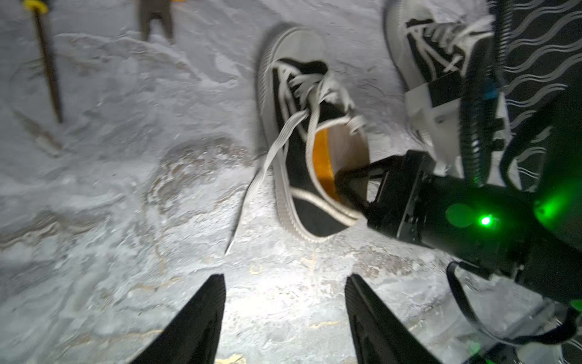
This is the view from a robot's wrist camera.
Q: I'm aiming for the screwdriver seen at x=47, y=63: left or right from here?
A: left
Q: I need the approach-axis distance from the fingertips to the screwdriver seen at x=47, y=63. [centimetres] Number only.
A: 15.0
Q: What's the image-vertical offset of the screwdriver seen at x=47, y=63 from the gripper's line in the wrist camera (centimetres)?
A: 8.8 up
